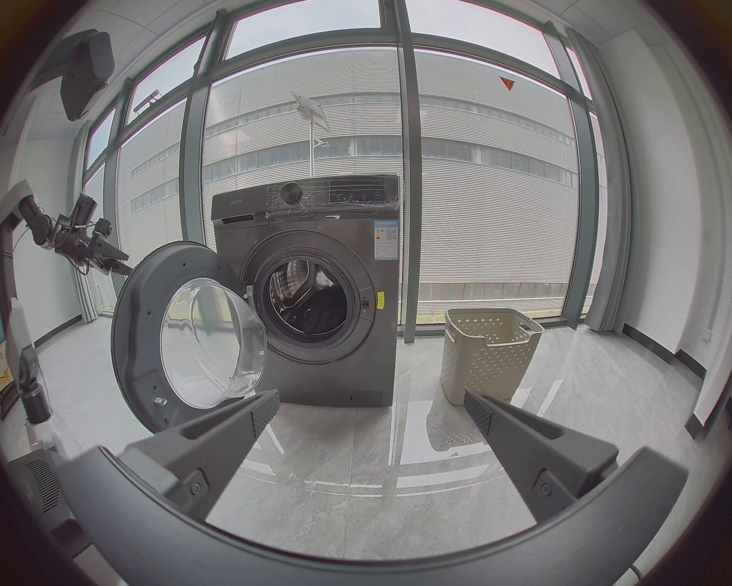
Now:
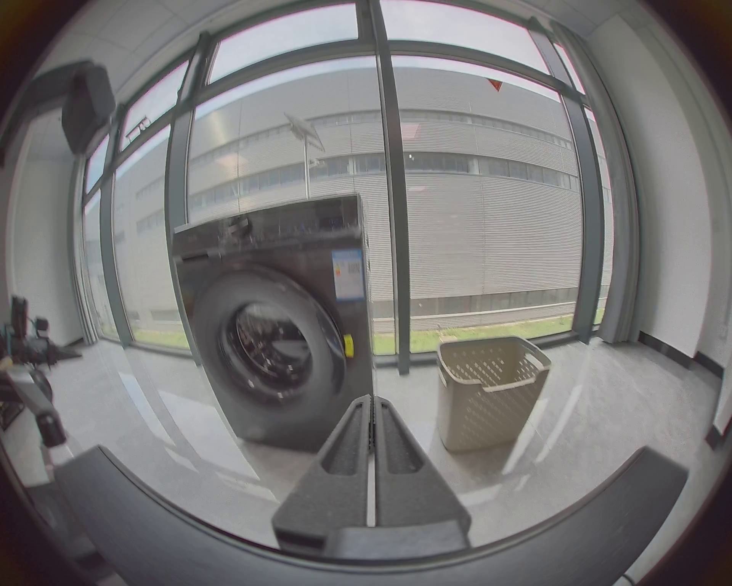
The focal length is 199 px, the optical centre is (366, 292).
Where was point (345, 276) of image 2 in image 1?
[384, 241]
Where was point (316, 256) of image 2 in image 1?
[359, 223]
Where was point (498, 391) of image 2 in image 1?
[498, 347]
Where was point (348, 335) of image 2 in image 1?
[381, 292]
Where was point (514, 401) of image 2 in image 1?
[511, 360]
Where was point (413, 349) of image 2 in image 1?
[418, 321]
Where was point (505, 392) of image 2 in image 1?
[504, 349]
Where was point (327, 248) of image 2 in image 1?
[370, 216]
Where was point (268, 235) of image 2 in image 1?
[318, 201]
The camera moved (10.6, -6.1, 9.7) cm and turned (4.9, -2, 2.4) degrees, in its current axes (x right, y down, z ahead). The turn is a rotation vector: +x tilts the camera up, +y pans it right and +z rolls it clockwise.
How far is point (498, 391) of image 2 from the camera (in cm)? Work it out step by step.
In image 1: (498, 347)
Lens distortion: too large to triangulate
Depth by eye ≈ 47.5 cm
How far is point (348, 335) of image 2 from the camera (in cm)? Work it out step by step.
In image 1: (381, 292)
Lens distortion: small
With the camera's turn undone = (381, 292) rotated by (-4.9, 2, -2.4) degrees = (388, 308)
Parallax in x = 388 - 348 = 40 px
Pixels from centre = 388 - 366 = 22 px
Depth = (focal length * move right - pixels from centre * move ahead) / parallax = (199 * 10.6 - 22 * 9.7) / 40 = (2109.4 - 213.4) / 40 = 1896 / 40 = 47.4 cm
